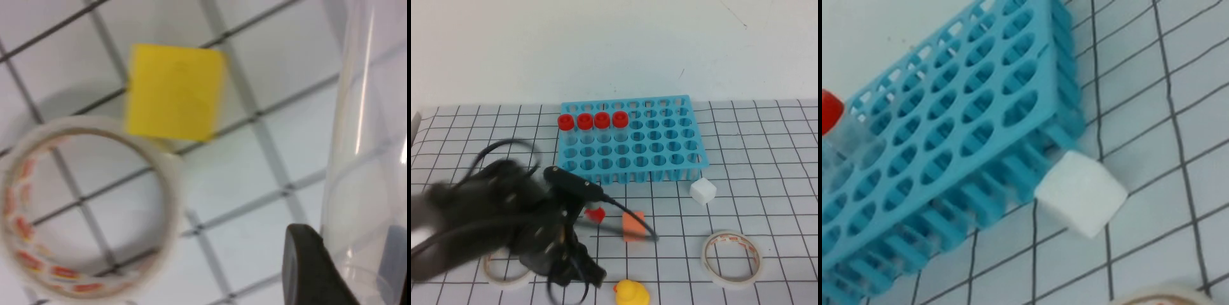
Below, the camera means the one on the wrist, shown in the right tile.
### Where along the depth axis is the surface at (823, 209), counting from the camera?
51.6 cm

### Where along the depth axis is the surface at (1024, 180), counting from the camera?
45.0 cm

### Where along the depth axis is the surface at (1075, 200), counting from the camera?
40.2 cm

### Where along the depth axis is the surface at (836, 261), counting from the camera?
47.5 cm

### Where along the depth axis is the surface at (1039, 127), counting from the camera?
42.9 cm

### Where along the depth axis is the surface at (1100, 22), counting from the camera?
53.3 cm

